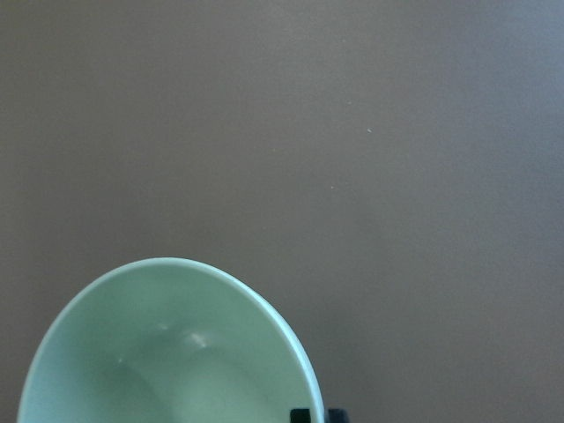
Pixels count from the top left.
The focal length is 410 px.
Prompt: quick q: point 236,194 under 50cm from the cam?
Response: Yes.

Prompt: How far is it from point 503,70 over to point 210,68?
Response: 18.3cm.

Prompt: In this picture, how far from the camera is point 84,238?
Response: 24.2cm.

Prompt: Please report the distance between the lens and point 36,132.
Response: 26.5cm.

Prompt: Tell me the distance from the camera to point 210,68.
Response: 26.6cm.

